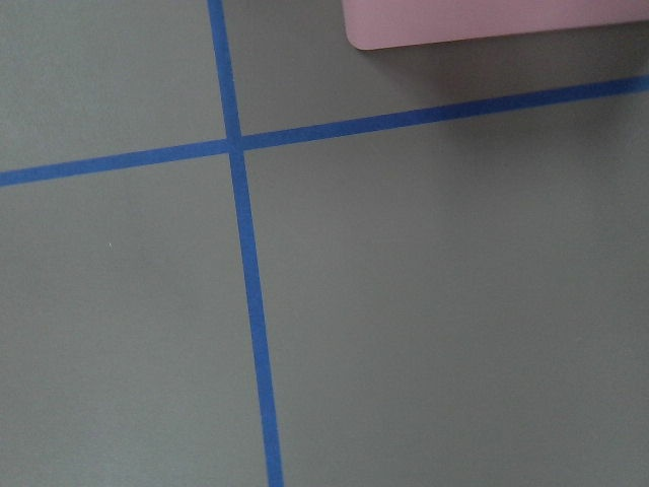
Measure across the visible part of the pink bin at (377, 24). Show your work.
True size: about 16.2 cm
Opposite edges: (346, 24), (600, 24)
Size in pixels = 600 - 346 = 254 px
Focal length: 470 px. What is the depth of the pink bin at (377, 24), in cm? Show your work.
Distance from the camera = focal length * true size / size in pixels = 470 * 16.2 / 254 = 30.0 cm
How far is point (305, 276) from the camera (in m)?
0.307
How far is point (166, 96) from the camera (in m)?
0.312
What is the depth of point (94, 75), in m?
0.314
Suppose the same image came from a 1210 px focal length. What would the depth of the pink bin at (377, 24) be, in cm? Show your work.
Distance from the camera = focal length * true size / size in pixels = 1210 * 16.2 / 254 = 77.2 cm
